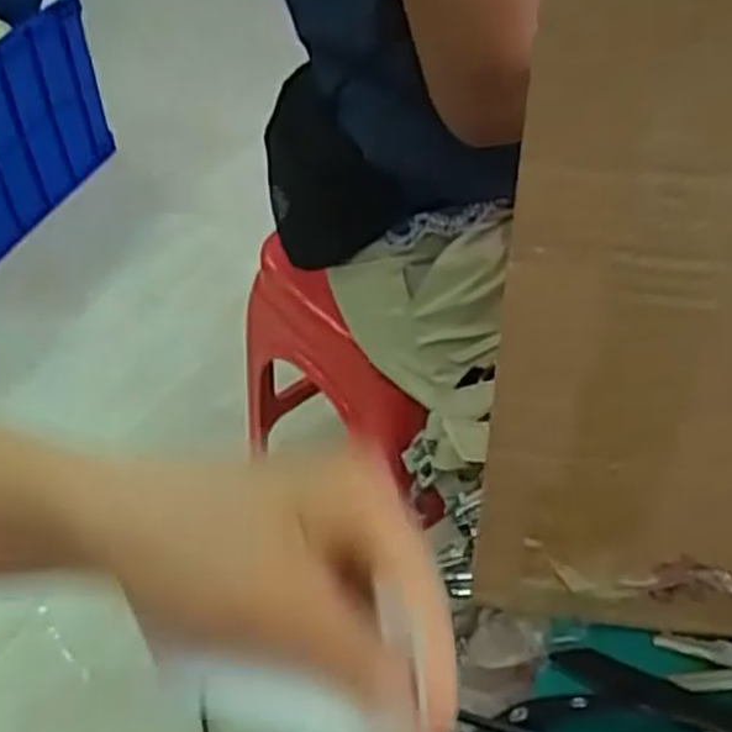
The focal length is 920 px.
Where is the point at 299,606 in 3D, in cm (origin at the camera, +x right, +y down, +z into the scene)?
(-2.0, 7.4, 28.0)

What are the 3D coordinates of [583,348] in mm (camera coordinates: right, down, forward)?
(84, -6, 356)

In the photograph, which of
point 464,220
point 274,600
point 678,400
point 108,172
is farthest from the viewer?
point 108,172

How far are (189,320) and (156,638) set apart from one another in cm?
167.9

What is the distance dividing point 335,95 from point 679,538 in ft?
1.46

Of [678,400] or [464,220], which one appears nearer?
[678,400]

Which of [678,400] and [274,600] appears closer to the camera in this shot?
[274,600]

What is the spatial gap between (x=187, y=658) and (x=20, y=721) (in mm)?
1041

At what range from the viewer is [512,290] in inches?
13.62

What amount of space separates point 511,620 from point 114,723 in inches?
33.56

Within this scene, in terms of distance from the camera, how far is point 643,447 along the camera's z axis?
0.39 metres

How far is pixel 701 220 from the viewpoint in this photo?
31.9cm

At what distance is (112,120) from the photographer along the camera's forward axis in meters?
2.01

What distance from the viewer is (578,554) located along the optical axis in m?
0.43

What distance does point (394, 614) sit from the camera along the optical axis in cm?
27.0

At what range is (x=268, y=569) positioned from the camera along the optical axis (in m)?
0.28

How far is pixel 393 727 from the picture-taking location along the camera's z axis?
10.61 inches

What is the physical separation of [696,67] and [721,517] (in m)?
0.21

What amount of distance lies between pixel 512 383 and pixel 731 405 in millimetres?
87

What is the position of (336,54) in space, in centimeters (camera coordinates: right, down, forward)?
(-2.2, -23.5, 71.8)

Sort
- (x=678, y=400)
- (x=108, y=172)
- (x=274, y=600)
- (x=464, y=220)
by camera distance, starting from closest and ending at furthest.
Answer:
(x=274, y=600) < (x=678, y=400) < (x=464, y=220) < (x=108, y=172)

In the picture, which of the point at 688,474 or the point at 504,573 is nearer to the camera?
the point at 688,474

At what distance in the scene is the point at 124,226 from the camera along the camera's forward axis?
1976 mm
